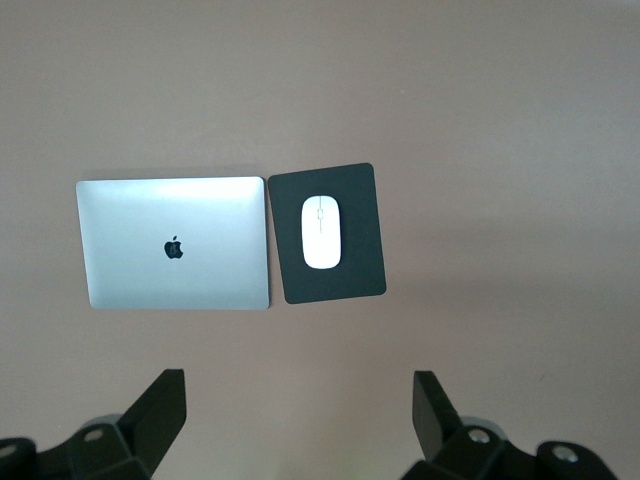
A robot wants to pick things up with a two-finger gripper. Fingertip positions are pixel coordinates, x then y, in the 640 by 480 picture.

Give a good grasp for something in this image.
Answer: [[297, 232], [346, 231]]

